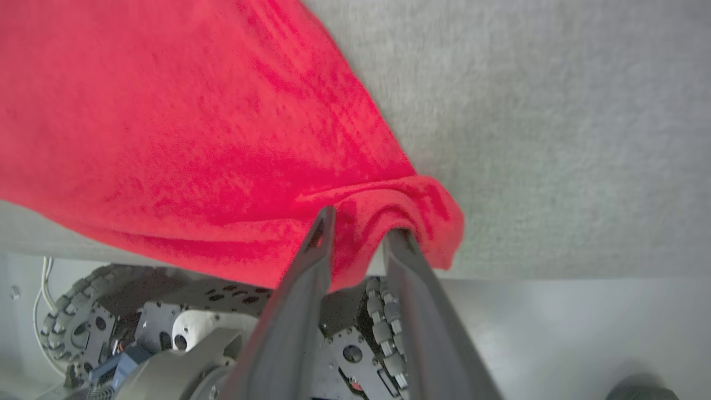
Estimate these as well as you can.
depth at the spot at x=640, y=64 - 8.8 centimetres
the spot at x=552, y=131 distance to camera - 9.9 centimetres
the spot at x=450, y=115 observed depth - 10.5 centimetres
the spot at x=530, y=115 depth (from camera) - 9.9 centimetres
